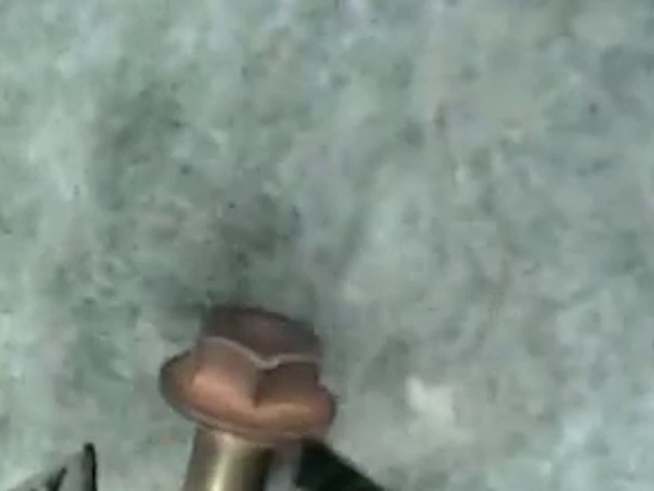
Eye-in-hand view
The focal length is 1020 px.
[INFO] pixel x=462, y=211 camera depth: 119 mm.
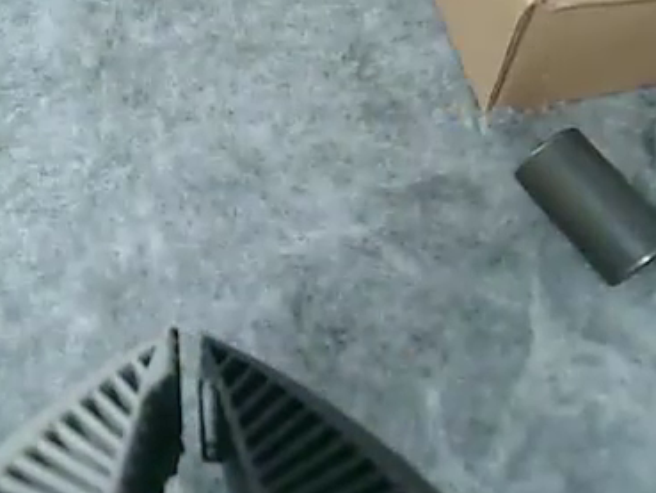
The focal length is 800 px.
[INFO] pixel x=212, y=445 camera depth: 123 mm.
